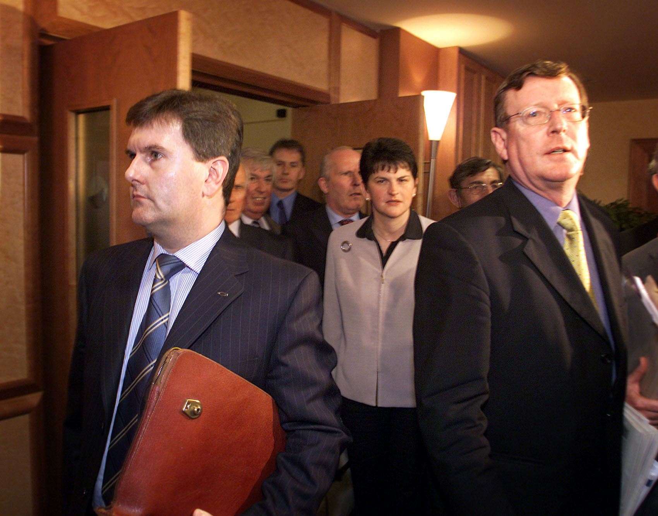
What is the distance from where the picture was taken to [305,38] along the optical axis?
13.7ft

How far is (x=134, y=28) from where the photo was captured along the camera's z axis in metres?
2.11

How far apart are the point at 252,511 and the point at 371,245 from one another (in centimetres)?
158

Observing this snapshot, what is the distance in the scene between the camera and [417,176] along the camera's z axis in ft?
9.10

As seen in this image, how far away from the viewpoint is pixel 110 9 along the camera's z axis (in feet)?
8.77

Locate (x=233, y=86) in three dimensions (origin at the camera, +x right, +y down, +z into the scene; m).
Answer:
(-0.62, -1.12, 3.68)

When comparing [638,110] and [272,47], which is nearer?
[272,47]

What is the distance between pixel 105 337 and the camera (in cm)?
133

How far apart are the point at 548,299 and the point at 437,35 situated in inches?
177

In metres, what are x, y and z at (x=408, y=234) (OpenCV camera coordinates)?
(0.35, -0.10, 2.48)

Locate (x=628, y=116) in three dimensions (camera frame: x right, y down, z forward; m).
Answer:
(4.42, -2.09, 8.33)

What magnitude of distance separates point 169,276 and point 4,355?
4.58 feet

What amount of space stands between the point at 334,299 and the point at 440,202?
2.90 metres

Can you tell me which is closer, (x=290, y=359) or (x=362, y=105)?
(x=290, y=359)

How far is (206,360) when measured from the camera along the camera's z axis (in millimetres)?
1007

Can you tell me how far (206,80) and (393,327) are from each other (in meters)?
2.04

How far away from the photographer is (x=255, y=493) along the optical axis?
3.76 ft

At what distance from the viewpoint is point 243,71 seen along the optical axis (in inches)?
141

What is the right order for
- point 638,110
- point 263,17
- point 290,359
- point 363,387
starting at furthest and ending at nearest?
point 638,110
point 263,17
point 363,387
point 290,359

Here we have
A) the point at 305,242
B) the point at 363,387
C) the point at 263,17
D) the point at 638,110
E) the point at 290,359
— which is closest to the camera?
the point at 290,359

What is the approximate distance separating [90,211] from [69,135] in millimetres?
333

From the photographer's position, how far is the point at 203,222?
136 cm

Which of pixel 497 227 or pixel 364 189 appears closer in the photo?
pixel 497 227
